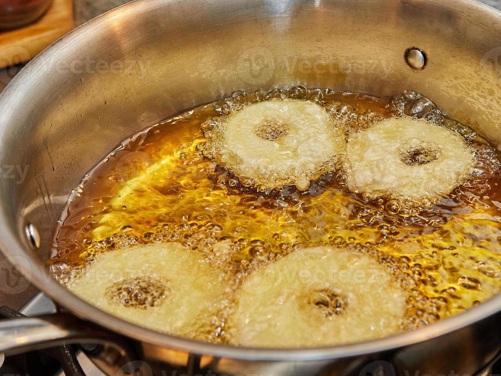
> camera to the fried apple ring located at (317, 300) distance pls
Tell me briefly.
15.3 in or so.
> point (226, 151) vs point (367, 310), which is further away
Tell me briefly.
Point (226, 151) lies farther out.
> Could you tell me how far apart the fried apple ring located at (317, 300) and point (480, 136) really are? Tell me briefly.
Roughly 6.6 in in a straight line.
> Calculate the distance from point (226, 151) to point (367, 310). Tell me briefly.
Roughly 5.7 in in a straight line.
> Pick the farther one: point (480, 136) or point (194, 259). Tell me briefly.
Point (480, 136) is deeper.
